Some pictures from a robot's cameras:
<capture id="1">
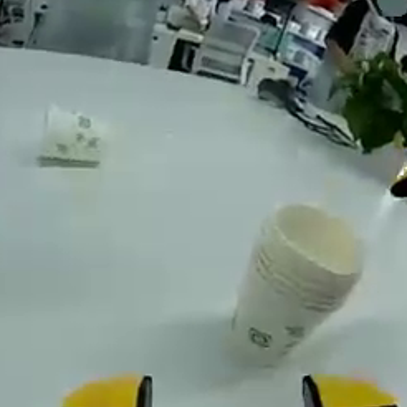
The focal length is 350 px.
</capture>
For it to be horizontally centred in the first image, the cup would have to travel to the left.
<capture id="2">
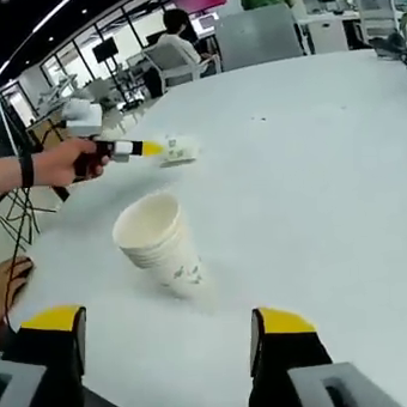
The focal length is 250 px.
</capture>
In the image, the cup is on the left.
